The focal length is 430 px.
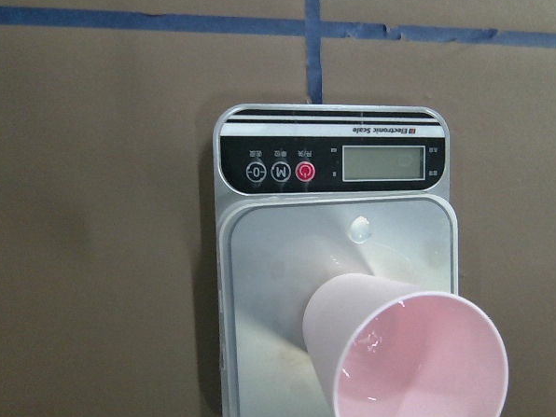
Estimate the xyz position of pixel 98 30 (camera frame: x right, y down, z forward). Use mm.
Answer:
(-103, -102, 249)

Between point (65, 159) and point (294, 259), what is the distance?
0.143 meters

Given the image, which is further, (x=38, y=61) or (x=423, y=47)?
(x=423, y=47)

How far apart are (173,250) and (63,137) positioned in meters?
0.090

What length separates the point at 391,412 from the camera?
8.96 inches

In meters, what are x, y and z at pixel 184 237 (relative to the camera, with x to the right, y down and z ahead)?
(-0.057, 0.018, 0.267)

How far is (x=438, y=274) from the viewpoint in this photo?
0.864 ft

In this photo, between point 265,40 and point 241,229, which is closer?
point 241,229

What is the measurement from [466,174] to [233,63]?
174 mm

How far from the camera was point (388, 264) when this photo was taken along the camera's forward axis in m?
0.256

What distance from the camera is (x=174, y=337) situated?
27.0 centimetres

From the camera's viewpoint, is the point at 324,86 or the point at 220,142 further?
the point at 324,86

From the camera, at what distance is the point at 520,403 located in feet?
1.061

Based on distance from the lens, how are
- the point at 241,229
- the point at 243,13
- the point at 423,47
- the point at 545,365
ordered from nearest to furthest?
the point at 241,229 → the point at 243,13 → the point at 423,47 → the point at 545,365

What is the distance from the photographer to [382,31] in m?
0.279

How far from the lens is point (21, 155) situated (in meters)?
0.247

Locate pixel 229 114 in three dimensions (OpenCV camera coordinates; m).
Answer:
(-0.027, -0.054, 0.247)

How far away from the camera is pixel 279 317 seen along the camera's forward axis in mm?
246

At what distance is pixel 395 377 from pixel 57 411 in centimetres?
19.9

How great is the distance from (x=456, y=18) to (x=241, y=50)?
147 mm

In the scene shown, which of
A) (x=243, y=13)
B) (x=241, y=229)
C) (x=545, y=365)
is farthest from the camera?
(x=545, y=365)

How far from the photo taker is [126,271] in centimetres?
26.2

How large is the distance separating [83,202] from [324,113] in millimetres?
151
